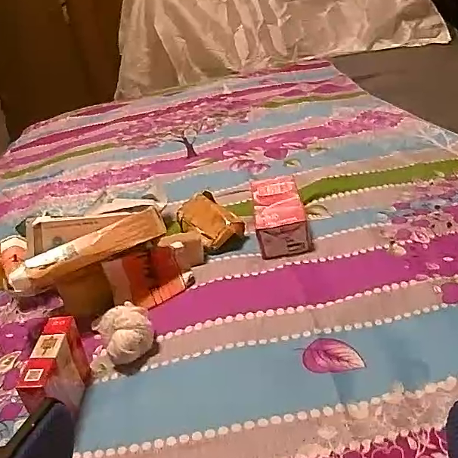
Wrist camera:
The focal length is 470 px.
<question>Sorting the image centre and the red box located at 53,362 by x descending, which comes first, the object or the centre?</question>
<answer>The centre.</answer>
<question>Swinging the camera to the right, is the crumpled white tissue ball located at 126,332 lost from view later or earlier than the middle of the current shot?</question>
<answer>Earlier.</answer>
